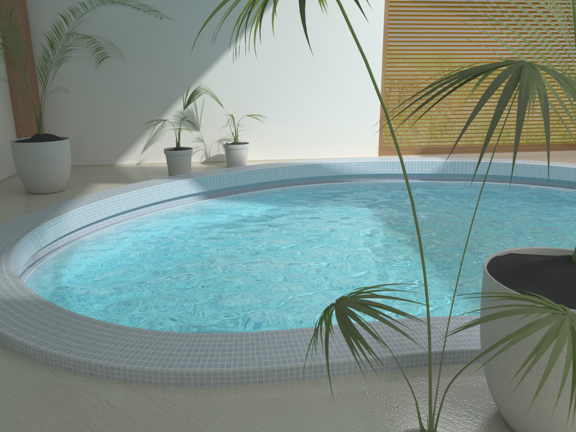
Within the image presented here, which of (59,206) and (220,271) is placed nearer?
(220,271)

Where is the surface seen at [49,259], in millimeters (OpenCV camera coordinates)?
(-2223, 406, 4643)

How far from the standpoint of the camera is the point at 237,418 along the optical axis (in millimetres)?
2075

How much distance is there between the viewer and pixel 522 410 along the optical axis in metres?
1.82

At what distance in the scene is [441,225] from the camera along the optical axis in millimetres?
5613

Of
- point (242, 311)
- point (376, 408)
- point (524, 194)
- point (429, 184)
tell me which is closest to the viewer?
point (376, 408)

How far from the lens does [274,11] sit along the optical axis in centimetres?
129

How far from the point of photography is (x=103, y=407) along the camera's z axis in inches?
84.7

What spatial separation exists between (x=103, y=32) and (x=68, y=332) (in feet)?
20.2

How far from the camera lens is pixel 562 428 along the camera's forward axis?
5.73ft

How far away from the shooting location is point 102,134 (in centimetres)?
791

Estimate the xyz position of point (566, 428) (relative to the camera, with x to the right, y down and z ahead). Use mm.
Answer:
(972, 744, 1742)

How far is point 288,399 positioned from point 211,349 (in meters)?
0.48

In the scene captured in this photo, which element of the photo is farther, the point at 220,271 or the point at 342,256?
the point at 342,256

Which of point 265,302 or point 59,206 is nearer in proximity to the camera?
point 265,302

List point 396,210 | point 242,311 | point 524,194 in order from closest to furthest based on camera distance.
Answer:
point 242,311 < point 396,210 < point 524,194

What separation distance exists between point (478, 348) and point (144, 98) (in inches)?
266

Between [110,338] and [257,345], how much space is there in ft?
2.51

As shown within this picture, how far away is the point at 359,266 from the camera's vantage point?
4410 millimetres

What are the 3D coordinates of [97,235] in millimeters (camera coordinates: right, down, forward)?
(-2039, 213, 5326)

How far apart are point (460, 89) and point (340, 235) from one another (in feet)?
37.3

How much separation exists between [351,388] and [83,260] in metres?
3.22

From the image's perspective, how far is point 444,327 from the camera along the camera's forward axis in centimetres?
265
